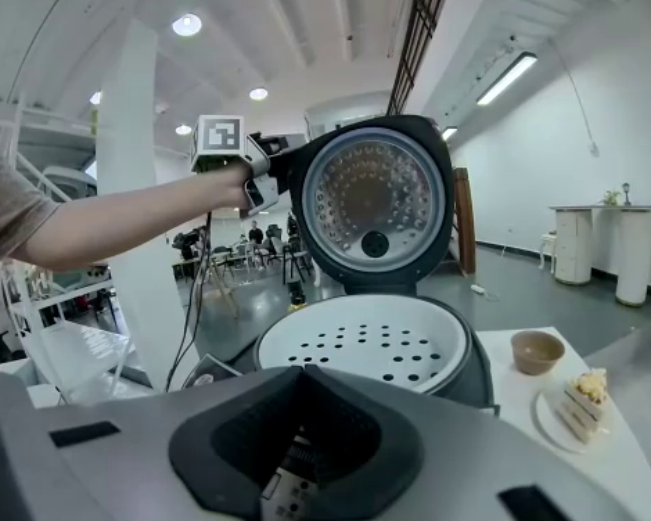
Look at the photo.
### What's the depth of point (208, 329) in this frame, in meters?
~2.016 meters.

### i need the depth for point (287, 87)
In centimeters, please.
~578.9 centimeters.

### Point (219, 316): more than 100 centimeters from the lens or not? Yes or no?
Yes.

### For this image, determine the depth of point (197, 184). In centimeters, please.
~24.5 centimeters.

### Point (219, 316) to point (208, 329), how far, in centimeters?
~29.6 centimeters.

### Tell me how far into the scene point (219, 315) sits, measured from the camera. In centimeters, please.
~235.5 centimeters.

